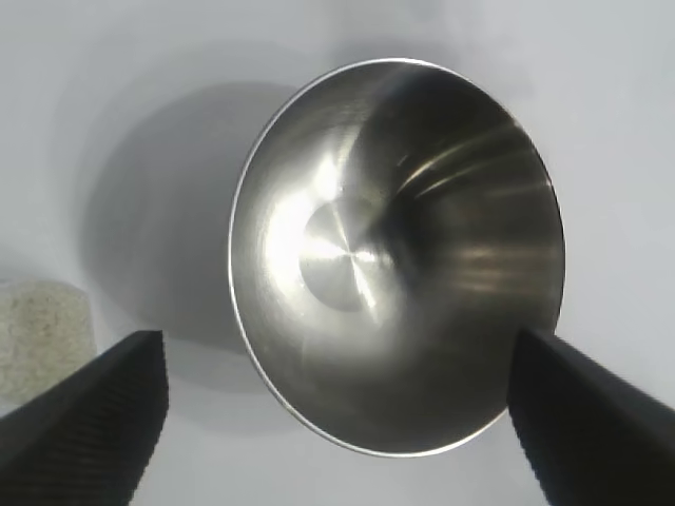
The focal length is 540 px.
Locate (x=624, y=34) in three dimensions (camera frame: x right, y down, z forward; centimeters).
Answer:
(22.2, -17.0, 44.7)

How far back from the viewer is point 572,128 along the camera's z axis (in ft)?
1.42

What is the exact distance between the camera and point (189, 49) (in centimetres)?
34.9

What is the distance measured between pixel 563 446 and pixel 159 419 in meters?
0.08

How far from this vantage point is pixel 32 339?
277 mm

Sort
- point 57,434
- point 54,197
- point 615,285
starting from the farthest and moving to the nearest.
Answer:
point 615,285, point 54,197, point 57,434

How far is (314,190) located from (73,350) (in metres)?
0.16

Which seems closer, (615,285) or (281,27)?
(281,27)

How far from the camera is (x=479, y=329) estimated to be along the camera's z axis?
0.33 m

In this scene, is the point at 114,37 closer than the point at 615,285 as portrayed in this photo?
Yes

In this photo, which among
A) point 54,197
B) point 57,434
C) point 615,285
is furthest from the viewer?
point 615,285

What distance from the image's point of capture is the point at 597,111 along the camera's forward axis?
1.452 feet

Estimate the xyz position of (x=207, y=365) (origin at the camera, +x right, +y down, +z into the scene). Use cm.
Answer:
(-9.0, 7.6, 34.4)

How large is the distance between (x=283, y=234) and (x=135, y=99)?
4.92 inches

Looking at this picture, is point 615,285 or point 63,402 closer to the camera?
point 63,402

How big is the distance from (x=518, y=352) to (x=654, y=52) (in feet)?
1.47

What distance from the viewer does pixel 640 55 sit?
0.46m

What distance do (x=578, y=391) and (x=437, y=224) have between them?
257mm

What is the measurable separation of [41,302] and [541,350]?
10.14 inches

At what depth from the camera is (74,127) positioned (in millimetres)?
324

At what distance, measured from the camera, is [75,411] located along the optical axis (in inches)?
3.37

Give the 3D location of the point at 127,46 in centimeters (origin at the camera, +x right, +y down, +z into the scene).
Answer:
(-13.8, -12.1, 33.7)

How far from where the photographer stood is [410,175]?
342 millimetres
